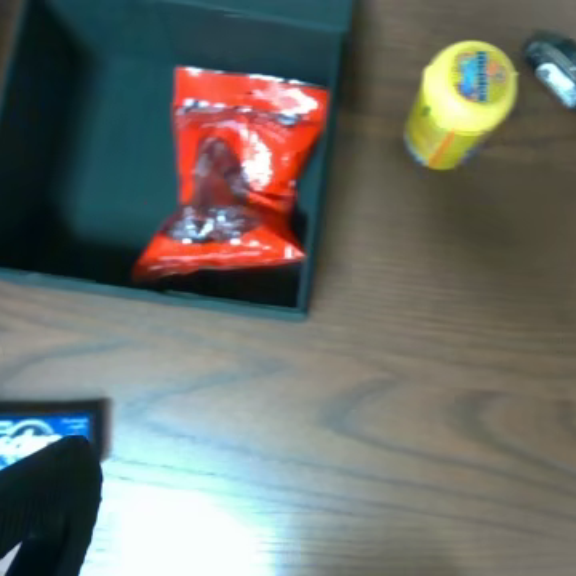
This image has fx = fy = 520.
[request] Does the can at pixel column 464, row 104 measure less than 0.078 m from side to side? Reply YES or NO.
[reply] YES
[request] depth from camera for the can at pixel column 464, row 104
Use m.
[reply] Looks like 0.311 m.
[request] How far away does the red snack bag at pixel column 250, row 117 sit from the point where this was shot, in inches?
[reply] It's roughly 13.8 in from the lens.
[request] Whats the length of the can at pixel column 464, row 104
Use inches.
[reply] Somewhere around 3.8 in.
